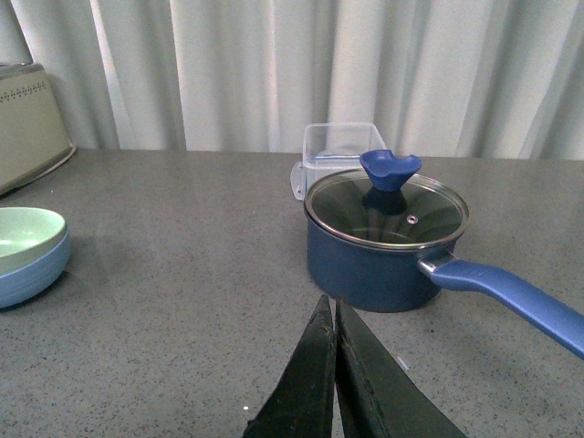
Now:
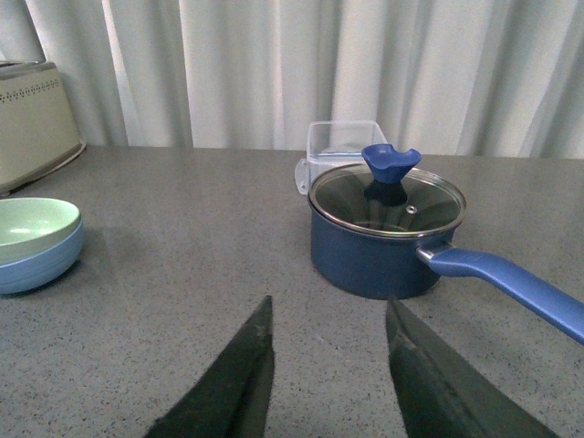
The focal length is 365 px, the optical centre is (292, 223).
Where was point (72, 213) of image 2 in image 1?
[58, 224]
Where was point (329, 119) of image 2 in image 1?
[326, 120]
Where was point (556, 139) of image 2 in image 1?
[556, 139]
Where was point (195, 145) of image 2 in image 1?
[188, 148]
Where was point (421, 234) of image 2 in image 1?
[422, 245]
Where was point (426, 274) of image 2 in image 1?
[427, 286]
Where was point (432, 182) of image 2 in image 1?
[433, 189]
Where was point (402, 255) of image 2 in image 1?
[403, 267]
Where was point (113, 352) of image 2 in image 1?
[99, 373]
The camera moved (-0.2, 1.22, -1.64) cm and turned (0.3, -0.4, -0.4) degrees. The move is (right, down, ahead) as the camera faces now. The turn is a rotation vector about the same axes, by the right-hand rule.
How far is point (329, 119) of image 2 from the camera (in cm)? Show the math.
Same point in image 1: (326, 120)
Lens distortion: small
Corrected for the turn = (326, 120) rotated by (-0.3, 0.4, 0.4) degrees = (329, 122)
Parallax in y = 122 - 119 = 3 px, too small to triangulate
Estimated depth ≈ 76.0 cm
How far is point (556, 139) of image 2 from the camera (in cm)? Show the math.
Same point in image 1: (556, 139)
Lens distortion: small
Corrected for the turn = (556, 139) rotated by (-0.3, 0.4, 0.4) degrees = (560, 142)
Parallax in x = 560 - 556 = 4 px, too small to triangulate
Estimated depth ≈ 75.9 cm
